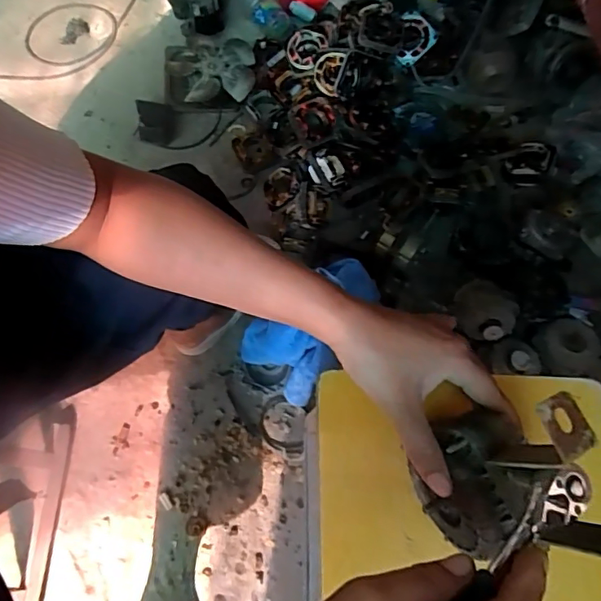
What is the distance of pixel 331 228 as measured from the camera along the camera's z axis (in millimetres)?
932

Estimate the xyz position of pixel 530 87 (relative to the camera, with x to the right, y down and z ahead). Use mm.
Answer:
(471, -445, 1047)

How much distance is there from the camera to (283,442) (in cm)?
85.2

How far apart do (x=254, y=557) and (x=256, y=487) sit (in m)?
0.093

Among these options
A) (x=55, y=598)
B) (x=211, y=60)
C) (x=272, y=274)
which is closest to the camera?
(x=272, y=274)

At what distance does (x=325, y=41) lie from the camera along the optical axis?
912 millimetres

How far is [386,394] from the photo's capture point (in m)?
0.360

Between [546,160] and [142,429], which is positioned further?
[546,160]

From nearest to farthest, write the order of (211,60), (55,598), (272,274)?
(272,274) → (55,598) → (211,60)

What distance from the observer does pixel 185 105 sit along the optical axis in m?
0.990

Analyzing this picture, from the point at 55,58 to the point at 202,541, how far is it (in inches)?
39.29

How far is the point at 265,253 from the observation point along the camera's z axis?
36.7cm

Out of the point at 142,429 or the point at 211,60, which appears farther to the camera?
the point at 211,60

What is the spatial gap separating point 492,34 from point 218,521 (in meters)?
1.056

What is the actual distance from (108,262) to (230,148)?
664 millimetres

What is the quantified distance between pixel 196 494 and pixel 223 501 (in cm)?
4.3

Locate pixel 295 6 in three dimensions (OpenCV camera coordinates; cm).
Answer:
(-1.1, -64.7, 103.1)

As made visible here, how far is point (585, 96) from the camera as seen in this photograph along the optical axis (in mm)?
971

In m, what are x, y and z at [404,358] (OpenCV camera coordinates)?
(0.069, 0.037, 0.365)

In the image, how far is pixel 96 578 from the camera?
77.2cm

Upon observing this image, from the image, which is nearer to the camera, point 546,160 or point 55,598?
point 55,598

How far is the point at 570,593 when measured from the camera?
41.6 cm

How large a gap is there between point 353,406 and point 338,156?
2.037ft
